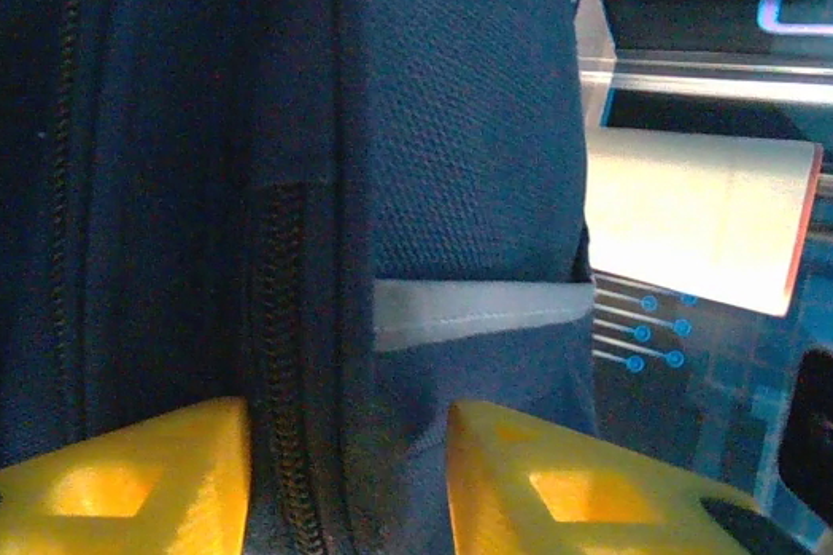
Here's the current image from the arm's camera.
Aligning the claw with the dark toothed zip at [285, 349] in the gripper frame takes 8 millimeters left and 19 millimeters up.
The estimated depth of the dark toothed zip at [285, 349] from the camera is 81 millimeters.
